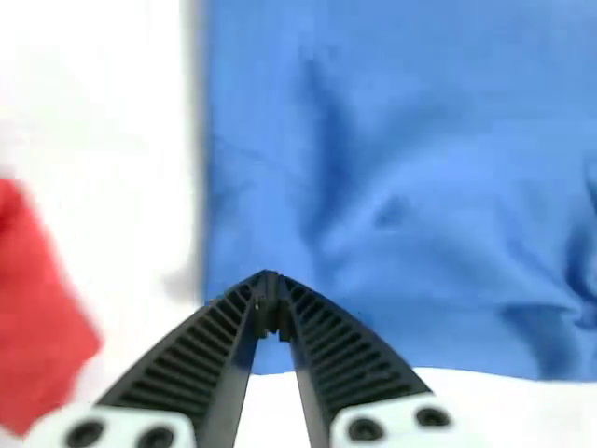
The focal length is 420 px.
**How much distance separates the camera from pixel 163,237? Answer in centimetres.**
16.6 centimetres

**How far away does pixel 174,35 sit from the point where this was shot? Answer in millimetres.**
139 millimetres

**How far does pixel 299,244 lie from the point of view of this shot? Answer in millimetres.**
168 millimetres

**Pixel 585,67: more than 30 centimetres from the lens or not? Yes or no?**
no

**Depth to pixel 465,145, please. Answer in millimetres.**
156 millimetres

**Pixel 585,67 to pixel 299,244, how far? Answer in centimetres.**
11.9 centimetres

